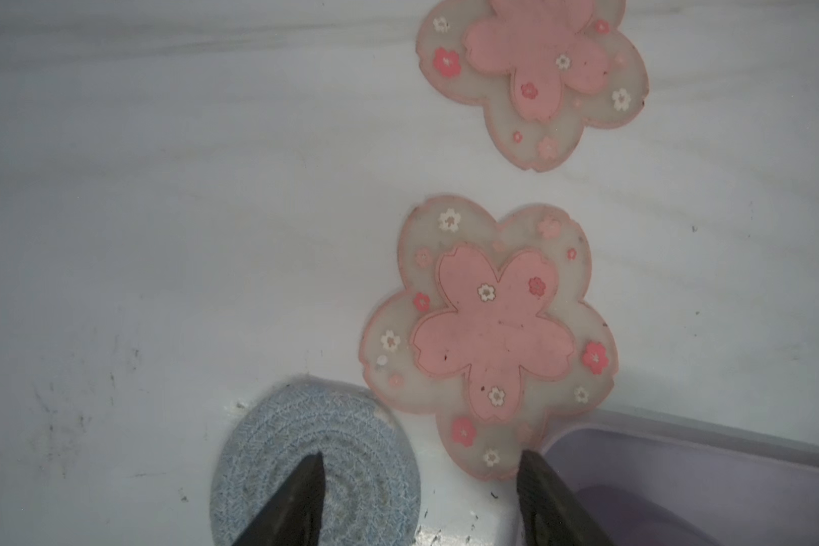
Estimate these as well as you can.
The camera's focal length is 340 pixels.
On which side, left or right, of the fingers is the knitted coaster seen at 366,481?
left
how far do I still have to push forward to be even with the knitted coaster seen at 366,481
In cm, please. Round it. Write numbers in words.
six centimetres
